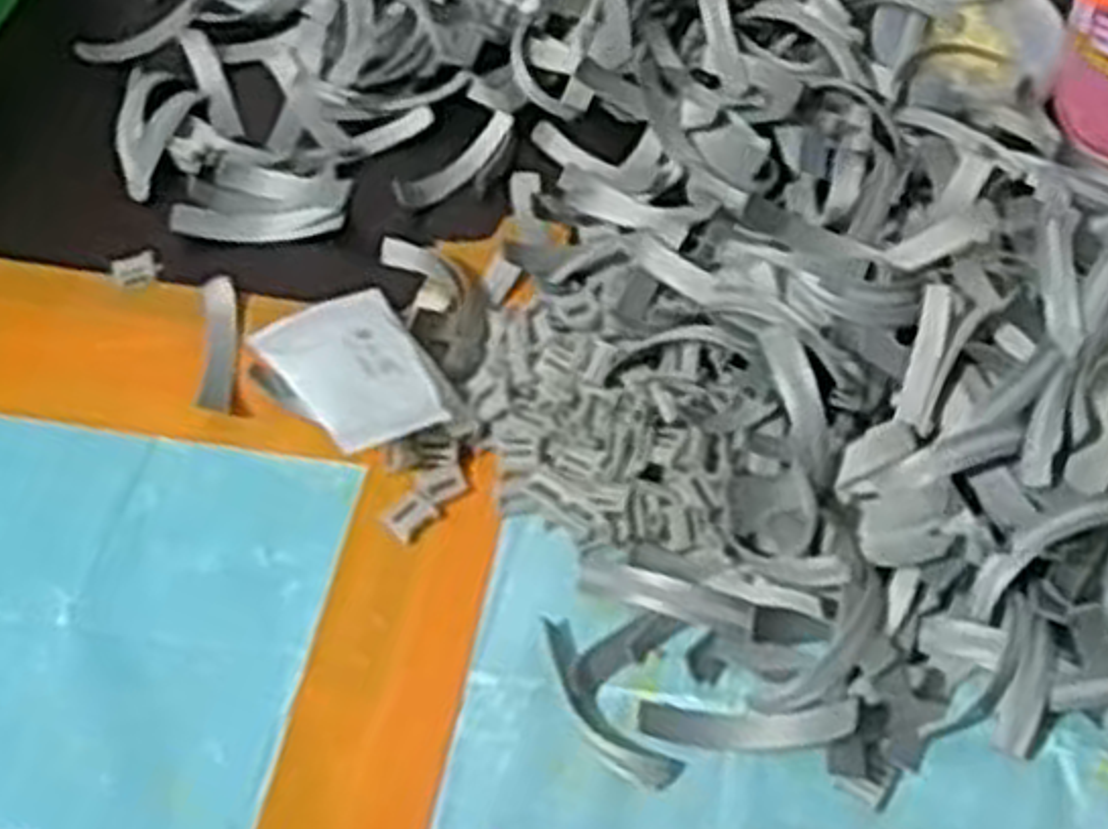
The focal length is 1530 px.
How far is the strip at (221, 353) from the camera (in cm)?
46.7
